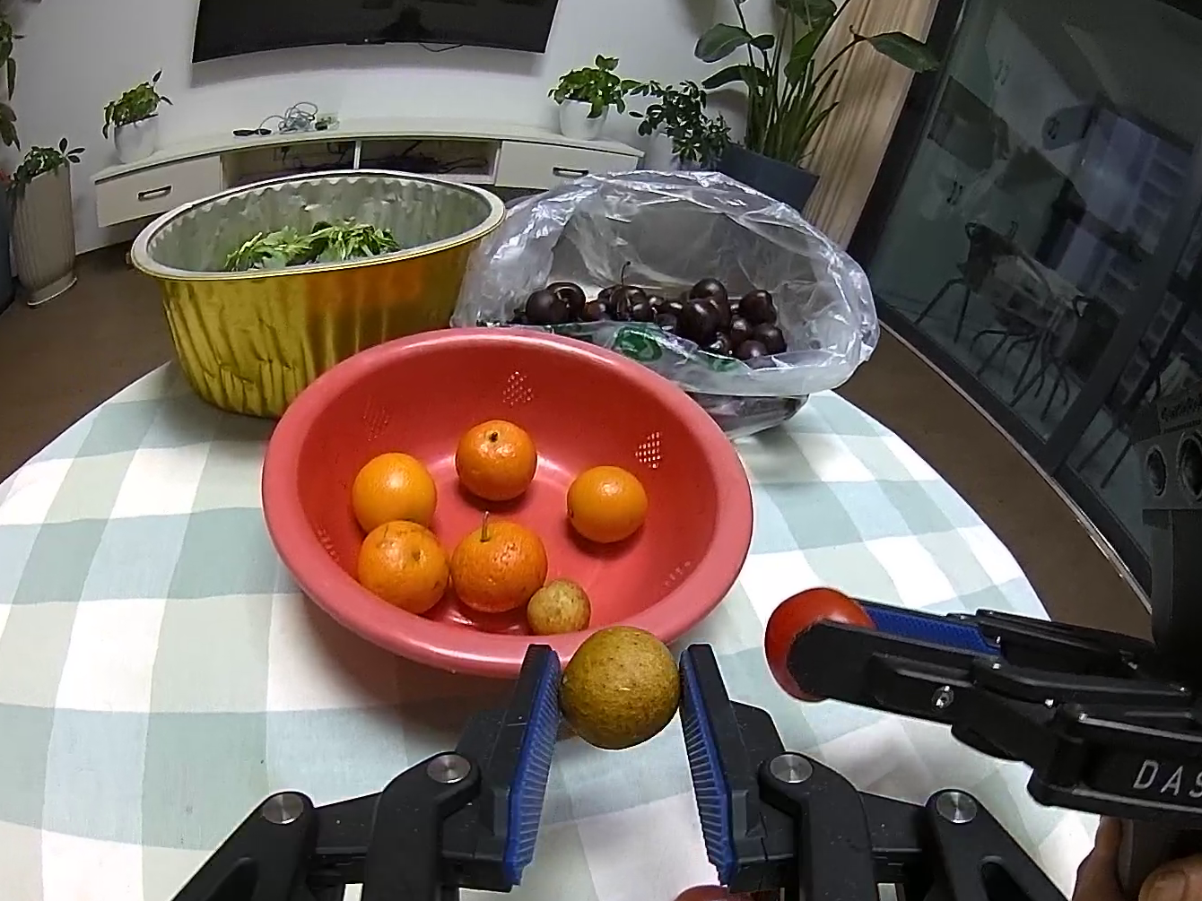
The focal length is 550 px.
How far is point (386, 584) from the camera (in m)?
0.19
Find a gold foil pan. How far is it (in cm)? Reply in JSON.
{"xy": [295, 316], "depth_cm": 22.3}
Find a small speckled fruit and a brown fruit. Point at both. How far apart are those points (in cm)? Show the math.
Small speckled fruit: pixel (557, 608), depth ≈ 20.6 cm
Brown fruit: pixel (620, 686), depth ≈ 10.9 cm
Offset across the image ≈ 2.3 cm
Depth offset = 20.6 − 10.9 = 9.7 cm
Straight-line distance = √(offset across the image² + depth offset²) = √(2.3² + 9.7²) = 10.0 cm
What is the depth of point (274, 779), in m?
0.15
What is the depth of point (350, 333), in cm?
24.8
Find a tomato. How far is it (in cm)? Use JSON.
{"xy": [806, 621], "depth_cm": 13.3}
